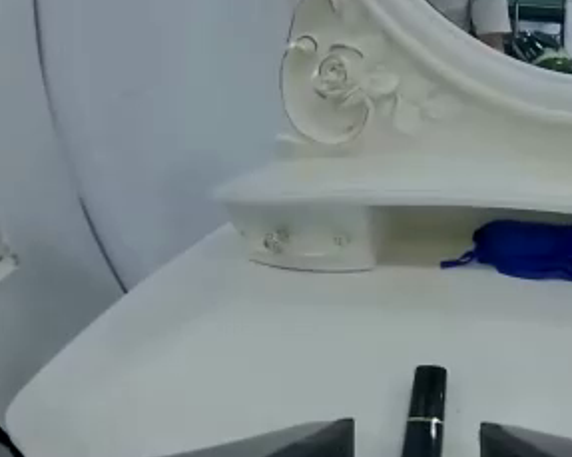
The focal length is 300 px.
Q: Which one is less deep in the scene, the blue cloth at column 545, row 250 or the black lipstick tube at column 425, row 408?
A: It's the black lipstick tube.
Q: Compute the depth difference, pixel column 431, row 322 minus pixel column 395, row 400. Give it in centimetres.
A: Depth difference is 5 centimetres.
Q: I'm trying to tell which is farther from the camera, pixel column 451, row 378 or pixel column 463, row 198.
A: Pixel column 463, row 198.
